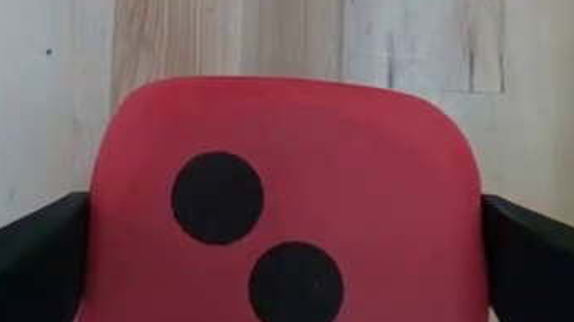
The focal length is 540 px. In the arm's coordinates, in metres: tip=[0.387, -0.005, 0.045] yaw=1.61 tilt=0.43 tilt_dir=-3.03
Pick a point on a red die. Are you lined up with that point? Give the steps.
Red die: at (286, 301)
Going straight down, the gripper lands at: (287, 214)
Offset right in the image ≈ -0.001 m
Offset up in the image ≈ -0.015 m
Image right, in the arm's axes = (cos(yaw), sin(yaw)) = (cos(1.61), sin(1.61)) = (-0.039, 0.999)
Image up, in the arm's axes = (-sin(yaw), cos(yaw)) = (-0.999, -0.039)
Move = offset right × image right + offset up × image up = -0.001 × (-0.039, 0.999) + (-0.015) × (-0.999, -0.039) = (0.015, 0.000) m
Target = tip + move = (0.387, -0.005) + (0.015, 0.000) = (0.402, -0.005) m
Length of the move = √(0.015² + 0.000²) = 0.015 m
Lined up (within 0.02 m)? 0.015 < 0.02, so yes
